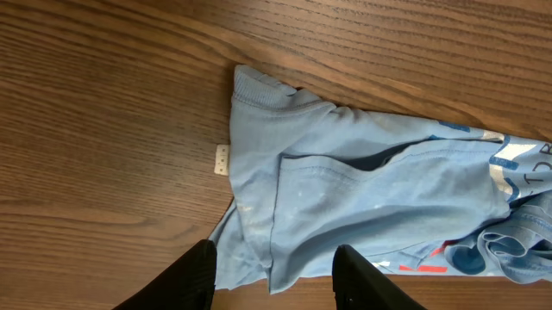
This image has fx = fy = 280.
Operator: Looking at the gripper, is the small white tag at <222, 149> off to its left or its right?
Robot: left
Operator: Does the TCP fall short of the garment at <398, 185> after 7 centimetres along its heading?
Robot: yes
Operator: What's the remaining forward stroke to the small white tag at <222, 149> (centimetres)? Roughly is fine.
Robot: about 12 centimetres
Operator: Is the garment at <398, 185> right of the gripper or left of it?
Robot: right
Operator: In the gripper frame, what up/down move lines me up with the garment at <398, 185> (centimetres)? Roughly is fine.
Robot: down 5 centimetres
